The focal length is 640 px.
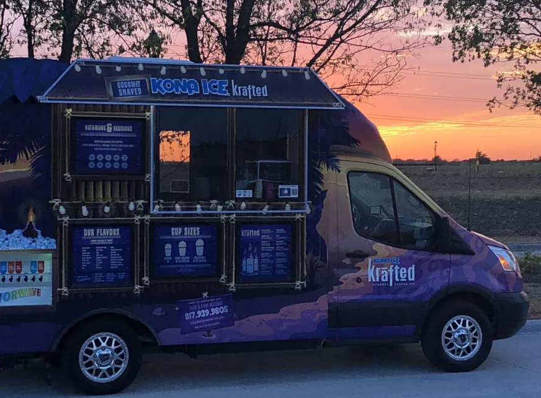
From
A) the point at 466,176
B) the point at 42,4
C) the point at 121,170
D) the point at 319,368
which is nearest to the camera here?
the point at 121,170

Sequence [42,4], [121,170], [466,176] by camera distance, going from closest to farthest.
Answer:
[121,170] < [42,4] < [466,176]

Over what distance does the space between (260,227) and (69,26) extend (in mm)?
4897

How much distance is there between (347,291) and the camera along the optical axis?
20.5ft

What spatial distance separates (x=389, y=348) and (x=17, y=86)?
16.7ft

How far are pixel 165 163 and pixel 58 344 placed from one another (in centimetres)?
184

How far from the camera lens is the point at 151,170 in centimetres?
574

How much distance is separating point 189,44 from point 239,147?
4.36 meters

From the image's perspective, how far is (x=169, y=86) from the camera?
5763mm

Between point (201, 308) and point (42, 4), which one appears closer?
point (201, 308)

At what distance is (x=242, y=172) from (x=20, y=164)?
1.93m

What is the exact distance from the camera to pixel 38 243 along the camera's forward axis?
5533 millimetres

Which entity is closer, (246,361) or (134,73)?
(134,73)

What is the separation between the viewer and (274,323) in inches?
239

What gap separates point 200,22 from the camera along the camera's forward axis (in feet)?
32.7

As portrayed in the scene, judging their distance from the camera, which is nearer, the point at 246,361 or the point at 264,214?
the point at 264,214

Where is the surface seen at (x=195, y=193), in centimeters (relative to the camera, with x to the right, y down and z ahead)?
(-68, -5, 587)

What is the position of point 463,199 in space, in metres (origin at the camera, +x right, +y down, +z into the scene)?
(9.99, 0.05, 33.29)

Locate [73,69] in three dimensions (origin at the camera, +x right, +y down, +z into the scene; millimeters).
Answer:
(-1706, -1121, 5562)

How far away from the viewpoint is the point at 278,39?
10.1 m

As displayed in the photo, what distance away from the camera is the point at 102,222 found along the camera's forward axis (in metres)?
5.67

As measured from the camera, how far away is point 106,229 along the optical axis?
5693 mm

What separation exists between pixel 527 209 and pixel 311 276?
25.5 meters
